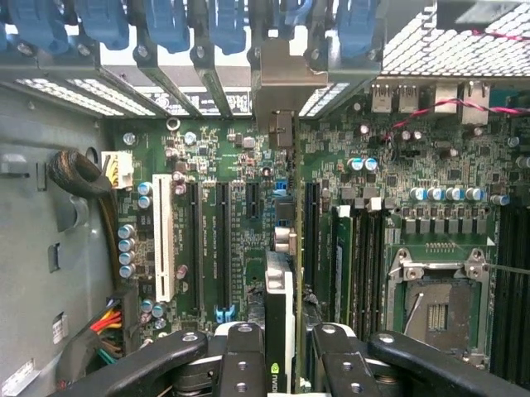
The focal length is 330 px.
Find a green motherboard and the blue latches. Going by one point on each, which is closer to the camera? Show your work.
Green motherboard: pixel (397, 165), depth ≈ 23.0 cm
Blue latches: pixel (166, 25), depth ≈ 10.1 cm
Compare the depths: 10.1 < 23.0
Closer: blue latches
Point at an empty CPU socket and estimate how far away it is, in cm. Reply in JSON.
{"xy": [434, 305], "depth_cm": 23.9}
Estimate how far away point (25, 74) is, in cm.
12.0
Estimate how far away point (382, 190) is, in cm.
23.2
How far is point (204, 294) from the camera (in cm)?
23.4
